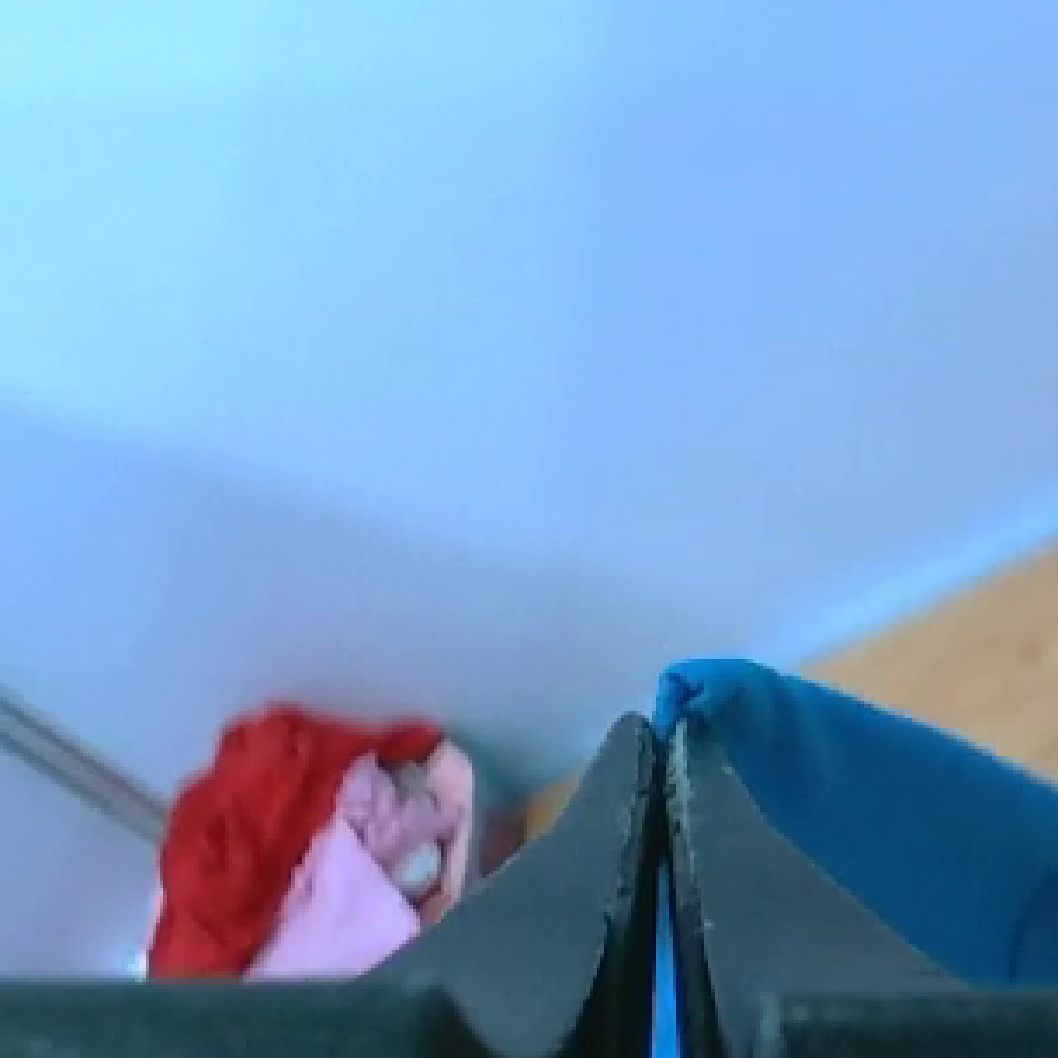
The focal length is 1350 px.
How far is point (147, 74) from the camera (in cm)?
75.6
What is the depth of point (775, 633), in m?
1.01
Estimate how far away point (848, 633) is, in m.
0.98
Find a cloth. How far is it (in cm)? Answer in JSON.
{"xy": [248, 820], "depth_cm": 96.7}
